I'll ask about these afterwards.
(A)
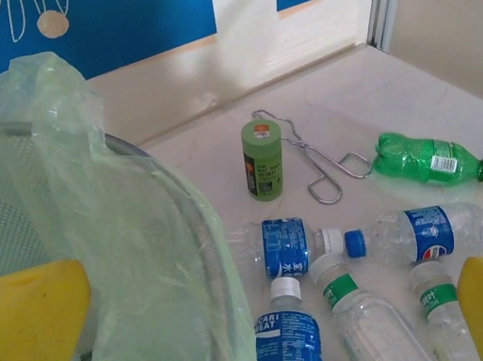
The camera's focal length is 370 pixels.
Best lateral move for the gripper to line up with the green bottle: right.
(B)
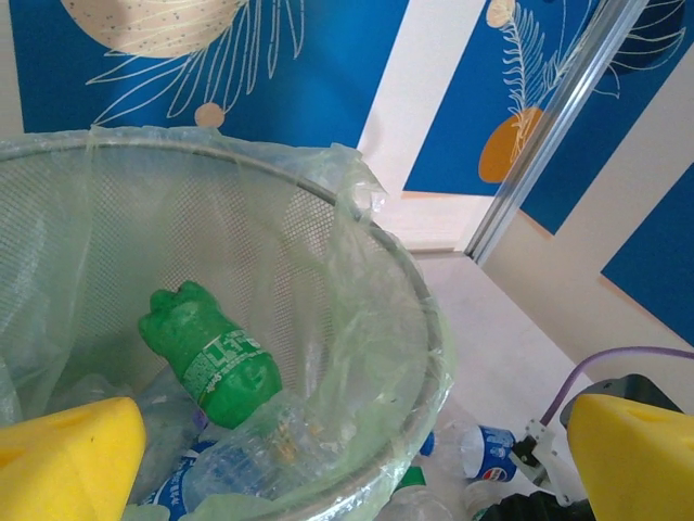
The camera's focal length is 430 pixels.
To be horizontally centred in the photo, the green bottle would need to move right.
